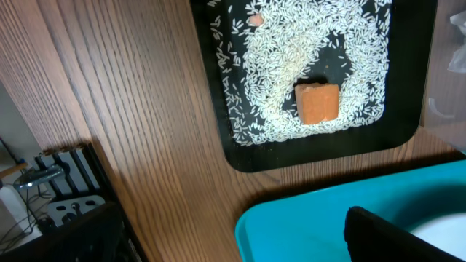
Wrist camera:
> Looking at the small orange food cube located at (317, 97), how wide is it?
3.9 cm
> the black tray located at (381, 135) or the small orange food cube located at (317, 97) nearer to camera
the small orange food cube
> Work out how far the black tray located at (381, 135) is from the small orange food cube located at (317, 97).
10.2 cm
